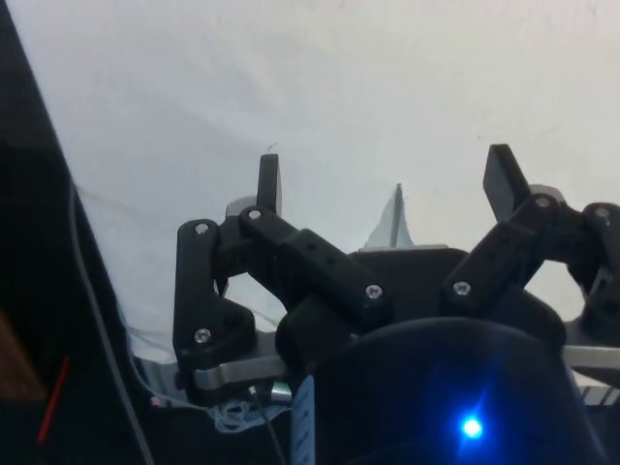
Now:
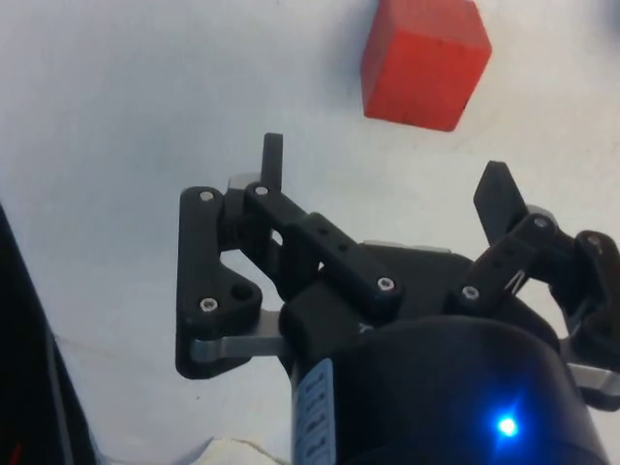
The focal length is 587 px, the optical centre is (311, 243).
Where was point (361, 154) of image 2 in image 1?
[274, 18]
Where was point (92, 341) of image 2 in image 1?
[109, 207]
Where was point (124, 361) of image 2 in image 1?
[135, 226]
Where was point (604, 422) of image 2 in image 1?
hidden
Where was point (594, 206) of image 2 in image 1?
[451, 49]
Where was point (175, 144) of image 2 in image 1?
[146, 21]
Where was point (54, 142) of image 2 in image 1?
[66, 28]
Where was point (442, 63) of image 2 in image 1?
out of view
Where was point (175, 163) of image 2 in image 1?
[148, 37]
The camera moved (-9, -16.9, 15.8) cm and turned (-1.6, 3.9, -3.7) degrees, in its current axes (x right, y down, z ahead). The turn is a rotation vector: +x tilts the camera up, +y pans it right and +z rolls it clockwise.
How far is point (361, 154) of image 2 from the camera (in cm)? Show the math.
Same point in image 1: (274, 18)
Lens distortion: small
With the camera's turn undone = (274, 18) rotated by (1.6, -3.9, 3.7) degrees = (248, -6)
Shift in y = -6 - 154 = -160 px
Pixels from centre = -6 - 243 = -249 px
Depth = (focal length * move down - pixels from centre * move ahead) / shift = (587 * (-16.9) - (-249) * 15.8) / (-160) = (-9920.3 - (-3934.2)) / (-160) = -5986.1 / (-160) = 37.4 cm
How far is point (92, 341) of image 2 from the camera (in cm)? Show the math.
Same point in image 1: (109, 207)
Lens distortion: small
With the camera's turn undone = (109, 207) rotated by (1.6, -3.9, 3.7) degrees = (66, 175)
Shift in y = 175 - 341 = -166 px
Pixels from centre = 175 - 243 = -68 px
Depth = (focal length * move down - pixels from centre * move ahead) / shift = (587 * (-16.9) - (-68) * 15.8) / (-166) = (-9920.3 - (-1074.4)) / (-166) = -8845.9 / (-166) = 53.3 cm
